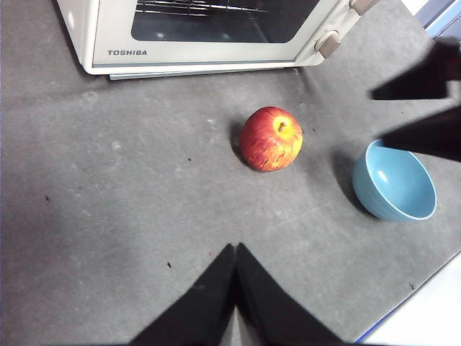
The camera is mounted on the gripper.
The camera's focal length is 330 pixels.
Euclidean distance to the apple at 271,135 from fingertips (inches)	10.2
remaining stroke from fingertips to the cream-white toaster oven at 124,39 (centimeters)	24.9
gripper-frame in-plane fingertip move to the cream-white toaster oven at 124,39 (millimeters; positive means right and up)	[-112, 82]
